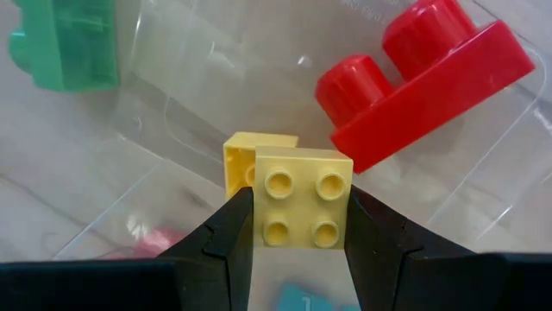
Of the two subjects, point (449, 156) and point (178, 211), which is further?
point (178, 211)

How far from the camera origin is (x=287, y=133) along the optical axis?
0.477 feet

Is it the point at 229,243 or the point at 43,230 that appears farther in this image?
the point at 43,230

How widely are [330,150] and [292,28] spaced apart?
6.3cm

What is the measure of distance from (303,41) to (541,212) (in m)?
0.14

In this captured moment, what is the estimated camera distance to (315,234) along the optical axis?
9.1 centimetres

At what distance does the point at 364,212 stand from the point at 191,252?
0.05 m

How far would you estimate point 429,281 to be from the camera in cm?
5.2

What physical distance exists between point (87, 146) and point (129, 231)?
6.0 centimetres

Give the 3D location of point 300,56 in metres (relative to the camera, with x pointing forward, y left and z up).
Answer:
(0.133, -0.012, 0.046)

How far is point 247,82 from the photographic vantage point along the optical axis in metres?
0.14

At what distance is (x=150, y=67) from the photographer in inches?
5.81

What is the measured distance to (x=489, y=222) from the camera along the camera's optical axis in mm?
143

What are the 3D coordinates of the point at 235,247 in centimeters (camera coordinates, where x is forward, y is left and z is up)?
(6.7, 0.9, -2.2)

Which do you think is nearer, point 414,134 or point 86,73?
point 414,134

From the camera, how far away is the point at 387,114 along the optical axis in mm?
101

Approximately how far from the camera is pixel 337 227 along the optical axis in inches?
3.61

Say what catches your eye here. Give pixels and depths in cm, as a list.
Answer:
- pale yellow four-stud block (301, 199): 9.3 cm
